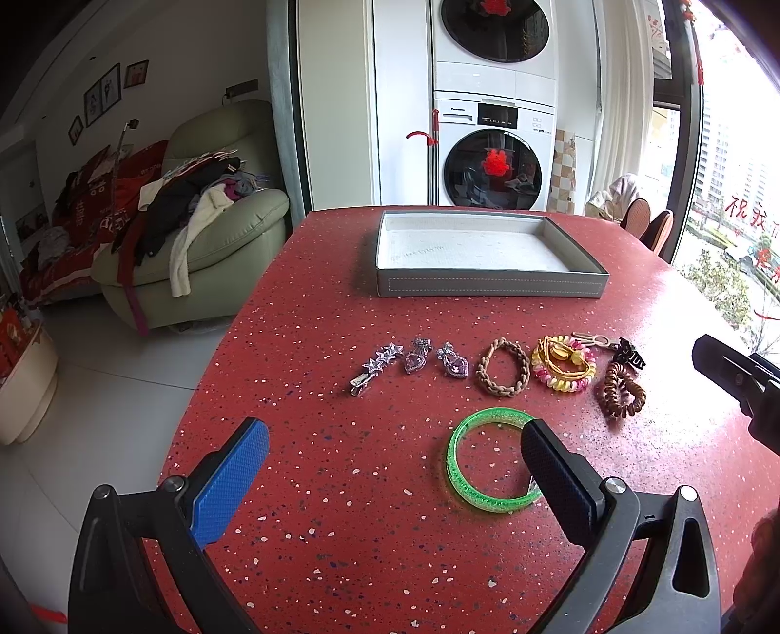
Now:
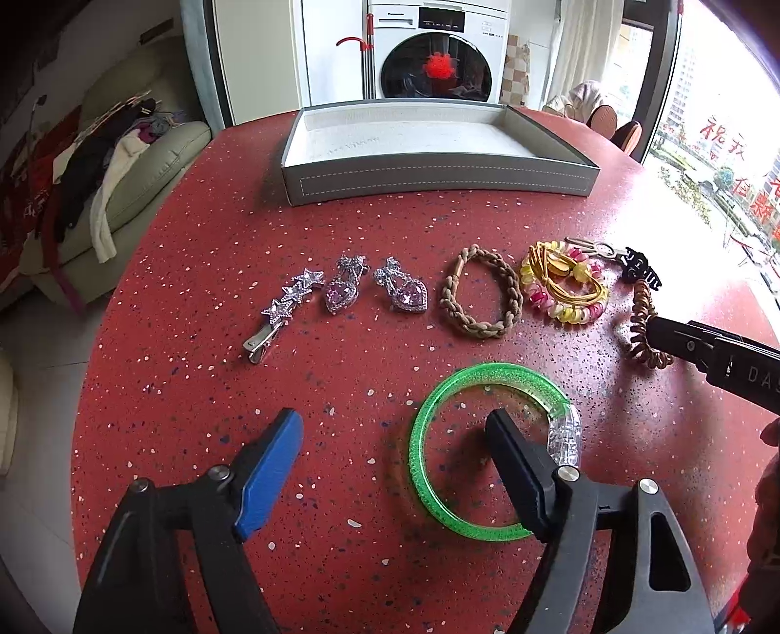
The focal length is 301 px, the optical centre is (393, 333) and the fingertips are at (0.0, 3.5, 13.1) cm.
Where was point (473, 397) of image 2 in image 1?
[490, 429]
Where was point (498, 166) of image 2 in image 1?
[530, 278]
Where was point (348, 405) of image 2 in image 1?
[413, 425]
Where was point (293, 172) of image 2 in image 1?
[384, 273]
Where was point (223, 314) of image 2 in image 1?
[330, 363]
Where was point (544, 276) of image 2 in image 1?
[546, 360]
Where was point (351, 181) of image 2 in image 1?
[423, 285]
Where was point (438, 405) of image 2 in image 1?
[468, 431]
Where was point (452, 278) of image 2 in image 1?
[485, 358]
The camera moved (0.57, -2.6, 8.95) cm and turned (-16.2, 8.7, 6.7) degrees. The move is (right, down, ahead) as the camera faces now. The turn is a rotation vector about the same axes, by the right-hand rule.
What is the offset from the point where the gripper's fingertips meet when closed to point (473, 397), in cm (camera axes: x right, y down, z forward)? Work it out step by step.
In image 1: (490, 429)
Lens distortion: too large to triangulate
Estimated depth ≈ 12.9 cm
Right of the camera ≈ 3.6 cm
Down from the camera ≈ 2.9 cm
From the fingertips = (right, down, depth) - fingertips = (3.6, 2.9, 12.9) - (0.0, 3.5, 13.1) = (3.6, -0.6, -0.2) cm
Would the fingertips close on that exact spot? maybe
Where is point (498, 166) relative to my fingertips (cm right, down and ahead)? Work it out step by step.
In image 1: (530, 278)
Lens distortion: too large to triangulate
Estimated depth ≈ 20.6 cm
Right of the camera ≈ 8.6 cm
Down from the camera ≈ -13.5 cm
From the fingertips = (right, down, depth) - fingertips = (8.6, -13.5, 20.6) - (0.0, 3.5, 13.1) = (8.6, -17.0, 7.5) cm
Would the fingertips close on that exact spot? no
